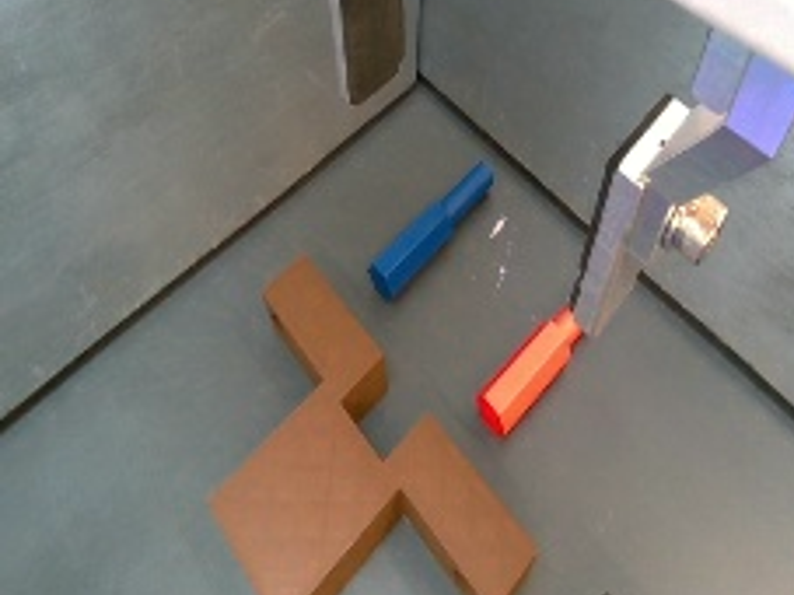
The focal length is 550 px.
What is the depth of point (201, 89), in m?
0.34
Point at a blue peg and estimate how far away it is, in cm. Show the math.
Location: (428, 229)
Endpoints: (375, 287), (491, 171)
Size in the image = √((491 − 375)² + (287 − 171)²) = 164 px
Actual size ≈ 10.1 cm
Depth = focal length × actual size / size in the image = 550 × 10.1 / 164 = 33.9 cm
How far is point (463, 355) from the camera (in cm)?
32.7
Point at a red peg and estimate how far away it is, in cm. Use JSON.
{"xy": [529, 379], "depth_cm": 29.7}
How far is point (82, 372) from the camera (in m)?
0.32
